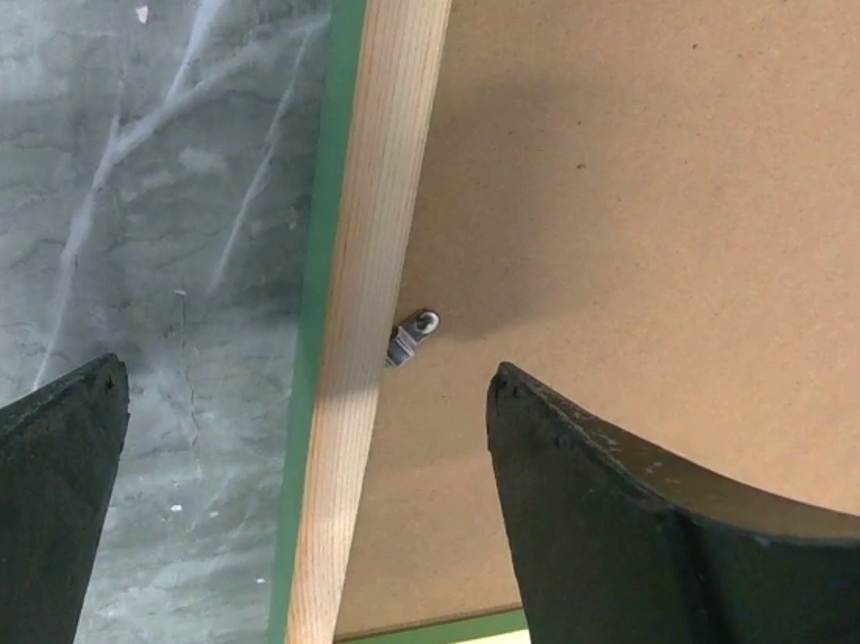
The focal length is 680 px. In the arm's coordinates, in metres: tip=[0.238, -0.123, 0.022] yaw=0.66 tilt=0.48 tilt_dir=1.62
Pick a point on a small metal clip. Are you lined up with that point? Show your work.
Small metal clip: at (417, 326)
Spot straight below the gripper: (298, 349)
Error right in the picture: about 0.032 m
Error up in the picture: about -0.002 m
Picture right, in the arm's axes = (cos(yaw), sin(yaw)) = (cos(0.66), sin(0.66)) = (0.790, 0.613)
Picture up, in the arm's axes = (-sin(yaw), cos(yaw)) = (-0.613, 0.790)
Move = error right * picture right + error up * picture up = 0.032 * (0.790, 0.613) + (-0.002) * (-0.613, 0.790) = (0.027, 0.018) m
Goal = tip + move = (0.238, -0.123) + (0.027, 0.018) = (0.265, -0.105) m
Distance to move = sqrt(0.027^2 + 0.018^2) = 0.032 m
Lined up (within 0.02 m)? 0.032 >= 0.02, so no
